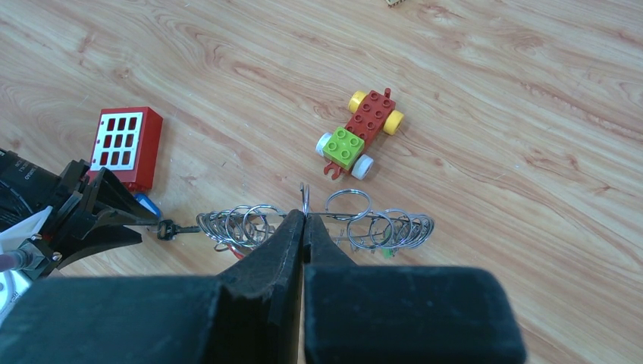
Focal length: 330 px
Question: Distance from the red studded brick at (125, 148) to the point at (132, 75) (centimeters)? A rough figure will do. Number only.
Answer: 13

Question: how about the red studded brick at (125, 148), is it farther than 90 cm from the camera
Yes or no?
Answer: No.

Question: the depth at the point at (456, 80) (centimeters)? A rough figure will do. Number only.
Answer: 39

